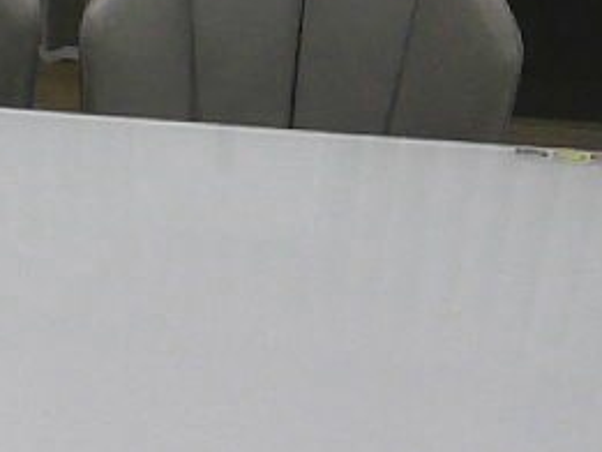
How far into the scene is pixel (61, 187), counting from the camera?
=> ~74.5 cm
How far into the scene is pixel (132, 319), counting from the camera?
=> ~57.4 cm
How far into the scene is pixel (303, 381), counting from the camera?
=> ~53.1 cm
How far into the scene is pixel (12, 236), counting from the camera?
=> ~66.2 cm
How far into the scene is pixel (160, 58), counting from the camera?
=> ~123.6 cm
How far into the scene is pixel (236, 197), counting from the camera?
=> ~75.6 cm
